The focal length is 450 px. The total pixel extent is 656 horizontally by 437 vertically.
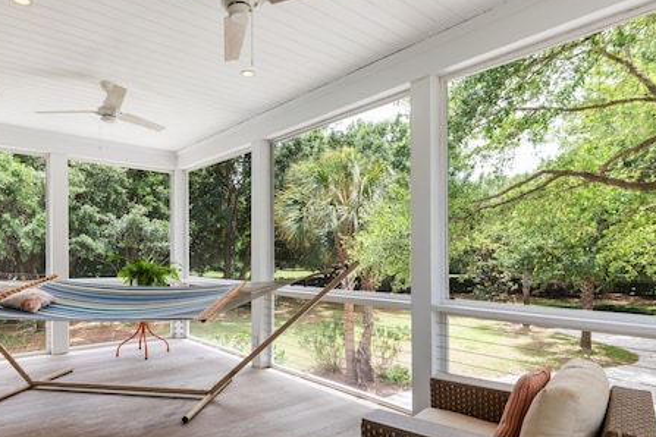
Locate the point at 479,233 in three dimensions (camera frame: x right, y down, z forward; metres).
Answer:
(0.95, 0.11, 2.98)

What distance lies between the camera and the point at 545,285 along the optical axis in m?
2.70

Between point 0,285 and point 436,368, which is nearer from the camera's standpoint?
point 436,368

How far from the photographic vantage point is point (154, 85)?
372cm

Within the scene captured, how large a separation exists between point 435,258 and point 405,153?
835mm

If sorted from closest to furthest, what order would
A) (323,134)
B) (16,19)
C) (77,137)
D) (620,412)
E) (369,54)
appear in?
(620,412) < (16,19) < (369,54) < (323,134) < (77,137)

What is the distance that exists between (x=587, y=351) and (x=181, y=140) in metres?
4.67

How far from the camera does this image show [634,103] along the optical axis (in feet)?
8.03

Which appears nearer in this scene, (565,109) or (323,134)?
(565,109)

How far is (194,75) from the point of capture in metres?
3.56

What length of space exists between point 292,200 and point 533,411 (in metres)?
3.18

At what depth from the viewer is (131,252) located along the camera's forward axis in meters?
5.62

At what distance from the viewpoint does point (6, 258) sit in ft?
15.1

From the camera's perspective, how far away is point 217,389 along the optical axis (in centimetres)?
335

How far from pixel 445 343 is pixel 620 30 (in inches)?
78.7

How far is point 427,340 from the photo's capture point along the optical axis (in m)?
3.03

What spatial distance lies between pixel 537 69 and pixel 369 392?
8.40 feet

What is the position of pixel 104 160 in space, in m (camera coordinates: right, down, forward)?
(-2.76, -0.71, 5.37)

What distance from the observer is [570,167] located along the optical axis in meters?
2.64

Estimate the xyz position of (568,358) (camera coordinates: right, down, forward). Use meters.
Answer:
(1.31, 0.78, 2.56)

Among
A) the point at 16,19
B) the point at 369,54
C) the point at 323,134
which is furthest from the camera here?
the point at 323,134

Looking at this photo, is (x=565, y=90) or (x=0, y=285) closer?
(x=565, y=90)

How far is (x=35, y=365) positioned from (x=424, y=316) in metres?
3.91
